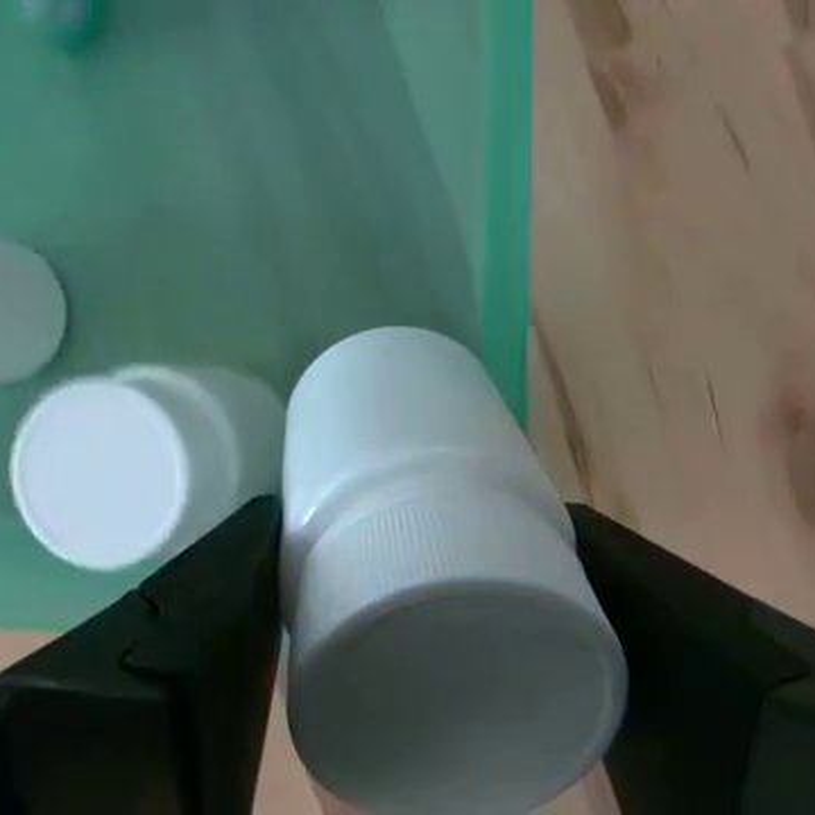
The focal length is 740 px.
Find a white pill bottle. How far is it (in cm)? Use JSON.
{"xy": [440, 592], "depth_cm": 7.1}
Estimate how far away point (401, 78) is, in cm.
21.8
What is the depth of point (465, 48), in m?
0.215
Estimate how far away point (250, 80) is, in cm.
22.5
